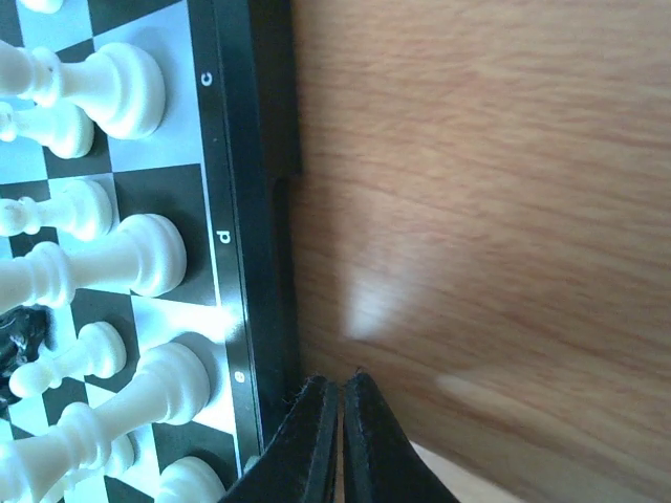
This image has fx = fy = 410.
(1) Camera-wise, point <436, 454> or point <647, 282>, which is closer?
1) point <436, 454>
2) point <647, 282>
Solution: 2)
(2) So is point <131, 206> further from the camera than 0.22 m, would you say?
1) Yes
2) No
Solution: 2)
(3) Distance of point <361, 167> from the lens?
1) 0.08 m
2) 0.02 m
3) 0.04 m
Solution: 1)
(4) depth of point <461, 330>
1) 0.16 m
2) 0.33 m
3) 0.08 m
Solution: 3)
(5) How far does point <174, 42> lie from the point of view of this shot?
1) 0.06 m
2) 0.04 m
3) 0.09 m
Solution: 3)
